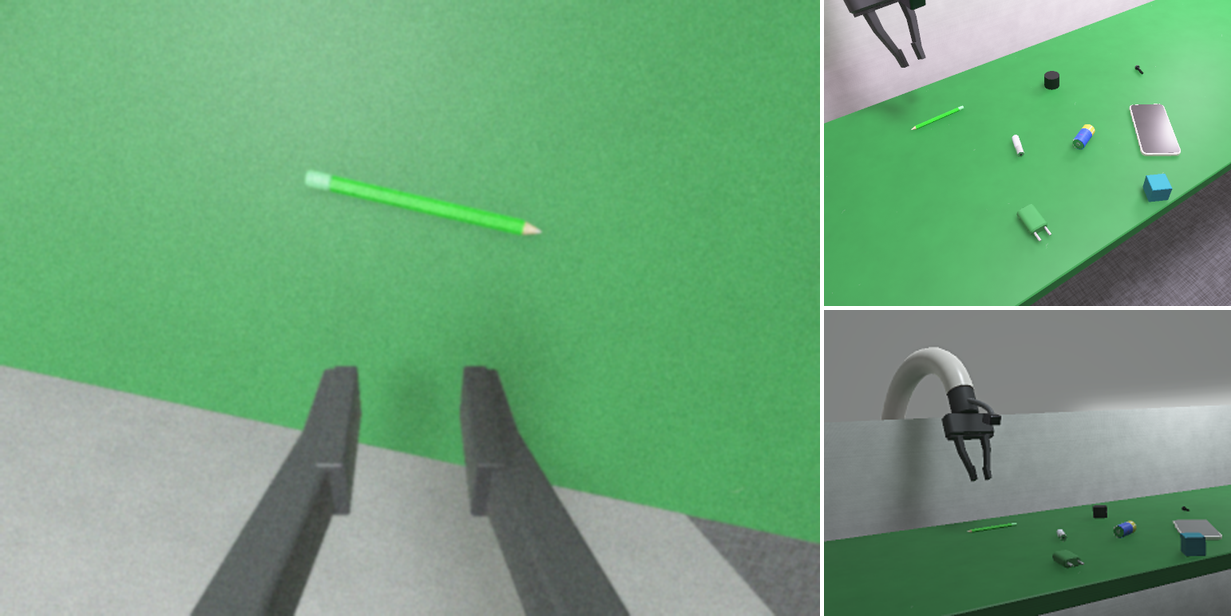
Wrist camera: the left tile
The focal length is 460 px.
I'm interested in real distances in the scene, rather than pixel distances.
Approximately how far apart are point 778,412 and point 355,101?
0.304 metres

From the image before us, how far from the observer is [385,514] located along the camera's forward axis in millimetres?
503

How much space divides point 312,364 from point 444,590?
0.943 ft

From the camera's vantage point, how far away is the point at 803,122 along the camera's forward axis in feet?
0.789

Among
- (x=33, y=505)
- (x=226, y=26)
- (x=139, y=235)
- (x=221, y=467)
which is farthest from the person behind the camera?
(x=221, y=467)

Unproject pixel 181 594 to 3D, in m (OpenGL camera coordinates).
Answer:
(-0.175, -0.219, -0.356)

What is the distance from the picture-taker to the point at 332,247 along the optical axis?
0.250m

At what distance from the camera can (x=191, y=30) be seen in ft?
0.735

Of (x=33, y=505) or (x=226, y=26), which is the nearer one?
(x=226, y=26)

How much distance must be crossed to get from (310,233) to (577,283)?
14.9cm

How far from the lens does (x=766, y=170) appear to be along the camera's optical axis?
0.246 metres

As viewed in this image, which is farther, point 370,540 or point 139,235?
point 370,540

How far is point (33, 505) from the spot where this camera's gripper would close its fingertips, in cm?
43.6

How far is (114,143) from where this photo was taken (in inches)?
9.27

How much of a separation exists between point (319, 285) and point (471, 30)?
150 millimetres

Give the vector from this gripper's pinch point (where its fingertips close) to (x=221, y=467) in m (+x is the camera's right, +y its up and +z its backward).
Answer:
(-0.206, -0.149, -0.364)

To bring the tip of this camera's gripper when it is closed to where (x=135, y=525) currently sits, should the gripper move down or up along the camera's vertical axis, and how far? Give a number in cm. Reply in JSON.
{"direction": "down", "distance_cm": 16.4}

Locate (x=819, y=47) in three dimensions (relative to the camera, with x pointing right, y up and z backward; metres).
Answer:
(0.205, 0.130, -0.232)

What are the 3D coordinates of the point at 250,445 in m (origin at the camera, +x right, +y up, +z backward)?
(-0.192, -0.165, -0.561)

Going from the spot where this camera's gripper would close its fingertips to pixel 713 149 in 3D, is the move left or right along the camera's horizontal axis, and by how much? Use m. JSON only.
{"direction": "right", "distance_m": 0.159}

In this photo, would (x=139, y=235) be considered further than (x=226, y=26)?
Yes

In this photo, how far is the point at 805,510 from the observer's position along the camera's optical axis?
11.70 inches

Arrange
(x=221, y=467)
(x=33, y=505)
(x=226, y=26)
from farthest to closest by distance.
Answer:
(x=221, y=467) > (x=33, y=505) > (x=226, y=26)

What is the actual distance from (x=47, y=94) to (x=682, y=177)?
0.326 m

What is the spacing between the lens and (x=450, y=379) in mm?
270

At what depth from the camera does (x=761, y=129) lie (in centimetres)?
24.1

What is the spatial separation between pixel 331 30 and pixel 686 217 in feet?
0.682
